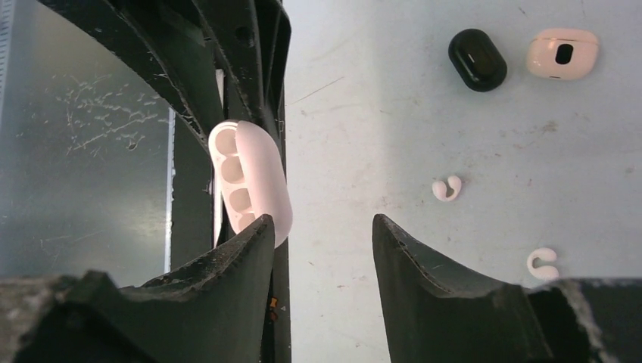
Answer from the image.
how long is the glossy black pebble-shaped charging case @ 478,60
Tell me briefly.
close to 0.06 metres

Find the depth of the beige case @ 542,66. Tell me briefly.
The beige case @ 542,66 sits about 0.29 metres away.

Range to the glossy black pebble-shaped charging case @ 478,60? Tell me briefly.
0.31 metres or so.

